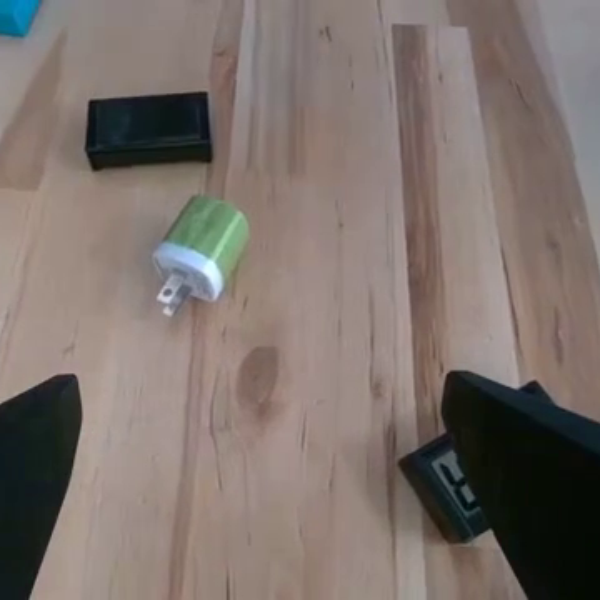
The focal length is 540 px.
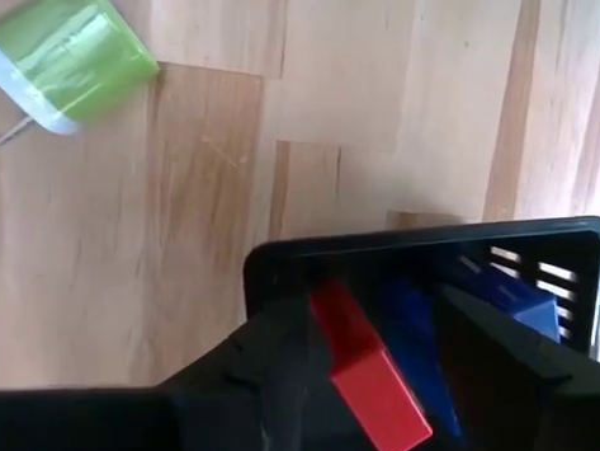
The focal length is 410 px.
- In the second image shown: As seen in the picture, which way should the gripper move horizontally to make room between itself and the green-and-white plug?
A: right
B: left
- A
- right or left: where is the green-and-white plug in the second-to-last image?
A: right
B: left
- B
